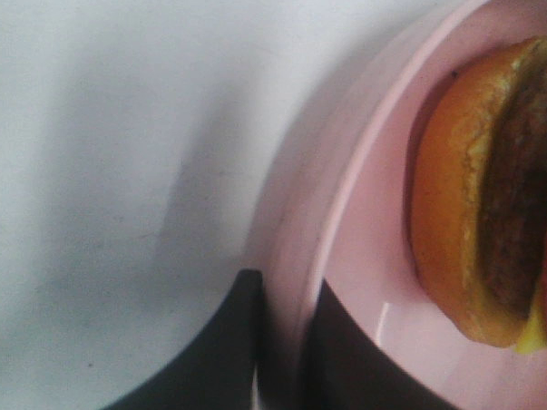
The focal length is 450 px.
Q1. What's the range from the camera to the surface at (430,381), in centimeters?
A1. 7.2

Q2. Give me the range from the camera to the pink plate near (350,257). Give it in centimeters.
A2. 13.4

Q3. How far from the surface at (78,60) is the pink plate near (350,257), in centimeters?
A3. 8.8

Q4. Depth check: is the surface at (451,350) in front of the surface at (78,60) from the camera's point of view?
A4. No

